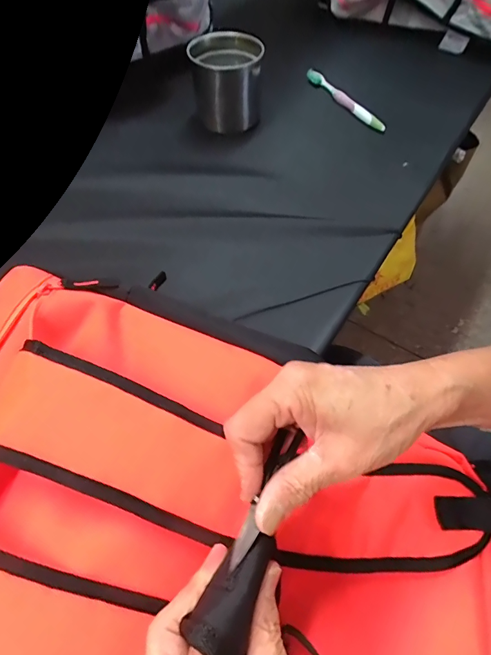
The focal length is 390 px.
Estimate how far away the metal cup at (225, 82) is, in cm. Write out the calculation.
Edges: (225, 30), (225, 134)
Real size across the view ≈ 15.2 cm
Size in the image = 134 - 30 = 104 px
Distance = focal length * real size / size in the image = 390 * 15.2 / 104 = 57.0 cm
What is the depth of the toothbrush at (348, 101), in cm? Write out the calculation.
Edges: (307, 72), (384, 132)
Real size across the view ≈ 15.5 cm
Size in the image = sqrt((384 - 307)^2 + (132 - 72)^2) = 98 px
Distance = focal length * real size / size in the image = 390 * 15.5 / 98 = 61.7 cm
